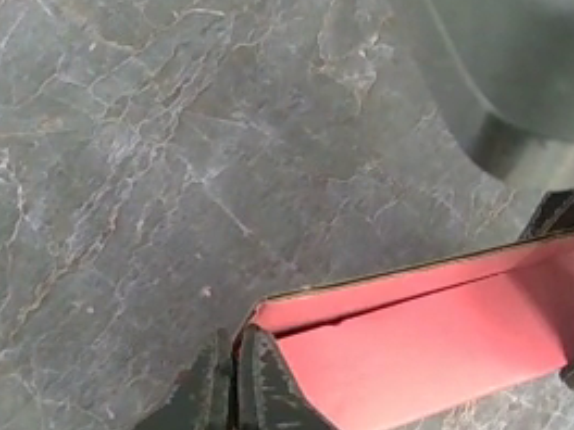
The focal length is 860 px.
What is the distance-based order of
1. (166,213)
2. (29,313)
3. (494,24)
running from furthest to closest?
(166,213) > (29,313) > (494,24)

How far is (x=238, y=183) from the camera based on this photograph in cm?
26.2

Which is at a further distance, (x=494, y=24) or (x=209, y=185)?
(x=209, y=185)

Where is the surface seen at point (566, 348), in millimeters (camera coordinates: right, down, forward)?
(60, 29, 187)

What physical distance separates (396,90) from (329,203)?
0.050 m

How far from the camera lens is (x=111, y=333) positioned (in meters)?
0.235

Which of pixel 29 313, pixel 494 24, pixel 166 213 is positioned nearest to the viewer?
pixel 494 24

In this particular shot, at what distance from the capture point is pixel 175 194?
10.00 inches

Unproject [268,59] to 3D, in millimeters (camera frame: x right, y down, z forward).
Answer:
(-6, -50, 278)

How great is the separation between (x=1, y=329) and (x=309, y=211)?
0.099 m

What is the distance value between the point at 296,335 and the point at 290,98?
0.124 m

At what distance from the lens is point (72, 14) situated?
261 mm

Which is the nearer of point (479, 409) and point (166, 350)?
point (166, 350)

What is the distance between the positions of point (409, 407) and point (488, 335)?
0.94 inches

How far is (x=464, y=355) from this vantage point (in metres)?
0.179

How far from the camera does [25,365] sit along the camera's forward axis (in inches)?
8.87

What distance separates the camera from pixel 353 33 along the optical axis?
0.292 m

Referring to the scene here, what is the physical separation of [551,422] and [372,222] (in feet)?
0.277

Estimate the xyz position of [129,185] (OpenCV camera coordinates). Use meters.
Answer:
(-0.047, -0.009, 0.250)

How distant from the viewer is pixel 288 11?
28.7 centimetres

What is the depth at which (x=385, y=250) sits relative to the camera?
0.889ft

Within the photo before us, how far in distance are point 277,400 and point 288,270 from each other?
14.9 cm

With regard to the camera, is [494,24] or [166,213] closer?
[494,24]
